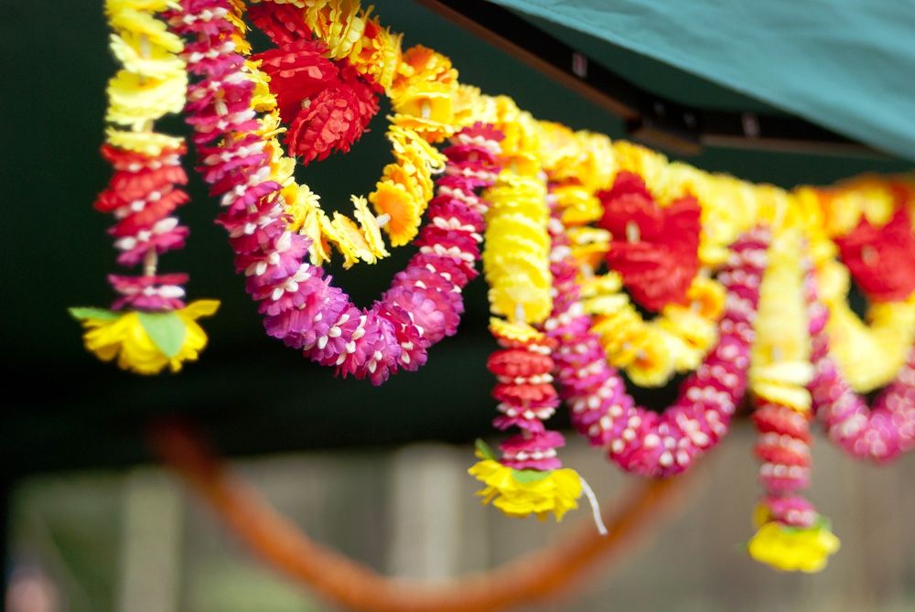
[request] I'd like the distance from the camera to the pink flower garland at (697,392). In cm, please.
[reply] 135.2 cm or so.
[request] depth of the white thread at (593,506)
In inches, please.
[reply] 46.8 in from the camera.
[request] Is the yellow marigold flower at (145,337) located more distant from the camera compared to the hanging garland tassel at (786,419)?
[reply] No.
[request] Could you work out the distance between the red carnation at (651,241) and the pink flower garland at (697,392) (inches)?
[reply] Best guess: 5.2 in.
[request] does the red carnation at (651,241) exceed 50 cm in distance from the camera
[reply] Yes.
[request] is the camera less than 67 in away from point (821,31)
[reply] Yes.
